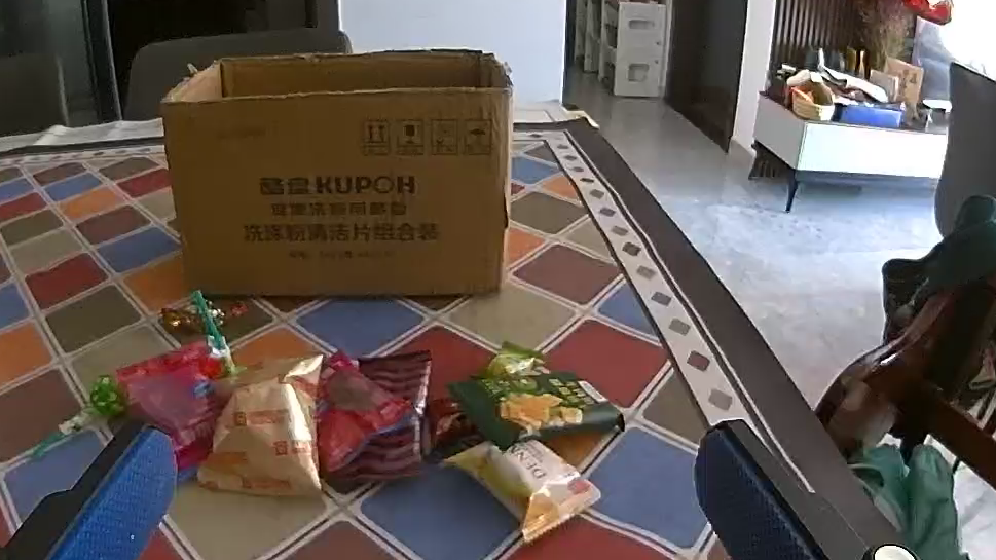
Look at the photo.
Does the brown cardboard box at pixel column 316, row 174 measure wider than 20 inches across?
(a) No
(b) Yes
a
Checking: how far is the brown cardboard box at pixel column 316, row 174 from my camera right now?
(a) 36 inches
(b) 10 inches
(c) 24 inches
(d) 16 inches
d
